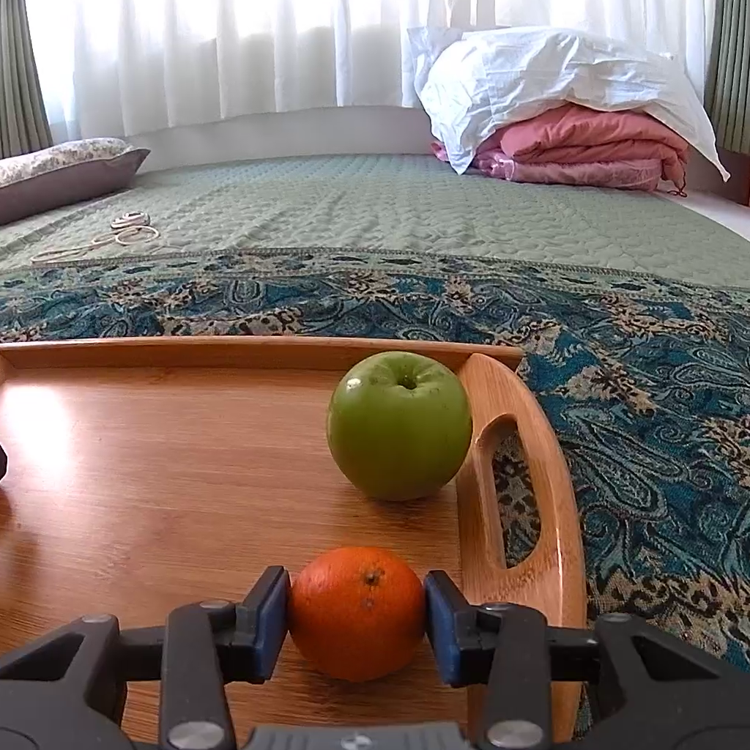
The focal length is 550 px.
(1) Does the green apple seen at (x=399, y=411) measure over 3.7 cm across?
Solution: Yes.
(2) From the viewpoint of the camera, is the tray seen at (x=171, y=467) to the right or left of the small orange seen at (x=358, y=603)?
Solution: left
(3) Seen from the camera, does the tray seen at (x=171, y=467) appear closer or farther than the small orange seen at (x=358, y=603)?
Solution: farther
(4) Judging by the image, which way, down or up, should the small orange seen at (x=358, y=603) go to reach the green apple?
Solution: up
